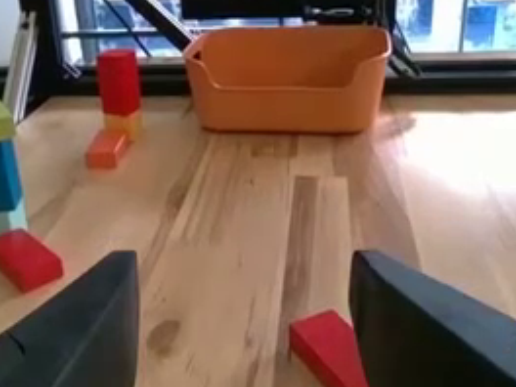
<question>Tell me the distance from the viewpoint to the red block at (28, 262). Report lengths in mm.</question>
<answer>~424 mm.</answer>
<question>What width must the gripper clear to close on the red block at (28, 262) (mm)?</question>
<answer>~33 mm.</answer>
